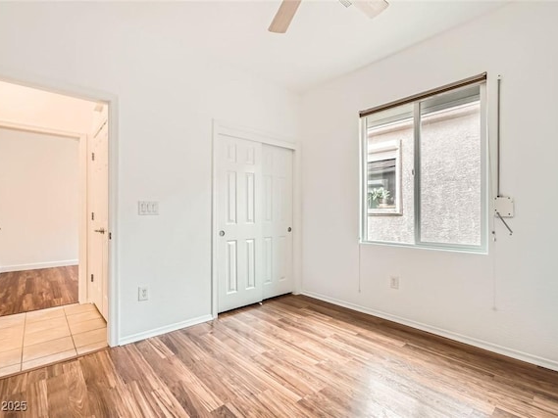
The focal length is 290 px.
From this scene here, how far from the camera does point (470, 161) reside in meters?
2.43

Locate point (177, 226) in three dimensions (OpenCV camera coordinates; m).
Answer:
(-0.94, 0.16, 2.73)

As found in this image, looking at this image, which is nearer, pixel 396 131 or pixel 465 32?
pixel 465 32

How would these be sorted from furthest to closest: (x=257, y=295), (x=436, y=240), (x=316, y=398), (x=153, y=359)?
(x=257, y=295)
(x=436, y=240)
(x=153, y=359)
(x=316, y=398)

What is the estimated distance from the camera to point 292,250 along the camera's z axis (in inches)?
150

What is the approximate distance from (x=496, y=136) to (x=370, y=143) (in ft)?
3.99

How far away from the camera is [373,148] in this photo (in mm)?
3182

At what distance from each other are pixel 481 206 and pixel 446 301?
873mm

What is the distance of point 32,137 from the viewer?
542 centimetres

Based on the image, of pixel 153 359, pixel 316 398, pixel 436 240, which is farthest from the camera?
pixel 436 240

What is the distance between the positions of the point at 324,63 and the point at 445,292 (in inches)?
99.5

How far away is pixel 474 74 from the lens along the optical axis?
2.34 m

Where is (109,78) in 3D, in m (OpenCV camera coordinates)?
(-1.36, -1.05, 2.36)

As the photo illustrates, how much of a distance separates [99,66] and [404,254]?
3100 mm

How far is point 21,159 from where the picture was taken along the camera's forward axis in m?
5.35

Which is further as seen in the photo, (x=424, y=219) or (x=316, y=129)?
(x=316, y=129)

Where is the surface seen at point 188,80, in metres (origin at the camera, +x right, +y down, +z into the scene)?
(-0.87, -1.24, 2.81)

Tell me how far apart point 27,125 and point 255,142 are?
2290 mm

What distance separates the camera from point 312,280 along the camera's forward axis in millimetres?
3686

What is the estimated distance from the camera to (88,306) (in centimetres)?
335

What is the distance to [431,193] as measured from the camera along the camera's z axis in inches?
105

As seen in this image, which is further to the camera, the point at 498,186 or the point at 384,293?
the point at 384,293

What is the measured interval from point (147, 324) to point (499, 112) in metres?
3.37
